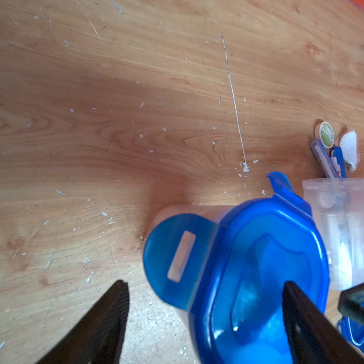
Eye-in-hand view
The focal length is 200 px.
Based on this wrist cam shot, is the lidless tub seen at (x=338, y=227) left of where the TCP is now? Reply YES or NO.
NO
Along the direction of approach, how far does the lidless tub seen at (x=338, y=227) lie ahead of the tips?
The lidless tub seen at (x=338, y=227) is 160 mm ahead.
